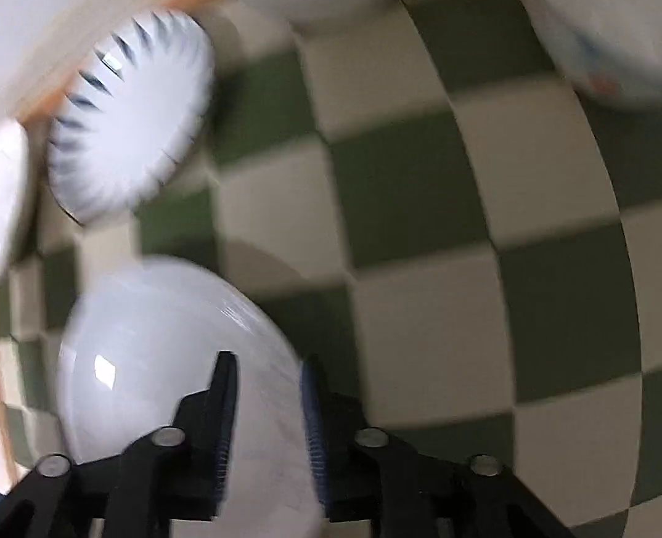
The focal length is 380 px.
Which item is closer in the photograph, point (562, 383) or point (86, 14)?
point (562, 383)

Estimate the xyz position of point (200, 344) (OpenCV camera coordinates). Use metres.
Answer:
(-0.071, 0.042, 0.198)

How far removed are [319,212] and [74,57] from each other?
358 mm

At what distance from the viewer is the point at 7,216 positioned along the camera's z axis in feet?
1.06

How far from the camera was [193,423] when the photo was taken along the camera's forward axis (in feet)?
0.27

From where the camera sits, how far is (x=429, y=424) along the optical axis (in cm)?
17.2

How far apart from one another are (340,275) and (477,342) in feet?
0.25

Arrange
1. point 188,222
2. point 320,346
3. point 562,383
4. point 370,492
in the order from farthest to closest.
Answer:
1. point 188,222
2. point 320,346
3. point 562,383
4. point 370,492

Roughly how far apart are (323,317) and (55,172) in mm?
244

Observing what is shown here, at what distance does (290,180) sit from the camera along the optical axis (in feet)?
0.68

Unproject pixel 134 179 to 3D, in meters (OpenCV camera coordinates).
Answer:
(-0.140, -0.066, 0.244)

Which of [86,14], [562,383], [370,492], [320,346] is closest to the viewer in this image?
[370,492]

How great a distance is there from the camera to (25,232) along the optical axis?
0.30 metres

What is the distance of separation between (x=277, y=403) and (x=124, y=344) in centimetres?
11.3

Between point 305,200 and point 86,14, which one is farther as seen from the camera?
point 86,14

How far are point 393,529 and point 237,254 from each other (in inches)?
7.15

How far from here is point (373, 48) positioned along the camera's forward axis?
196 mm

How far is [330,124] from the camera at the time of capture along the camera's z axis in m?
0.20

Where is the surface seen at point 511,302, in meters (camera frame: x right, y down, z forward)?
(0.086, 0.016, 0.166)

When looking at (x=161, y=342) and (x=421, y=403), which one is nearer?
(x=421, y=403)

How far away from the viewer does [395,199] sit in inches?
7.38

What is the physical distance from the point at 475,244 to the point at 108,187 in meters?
0.25

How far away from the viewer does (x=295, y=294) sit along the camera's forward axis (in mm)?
200
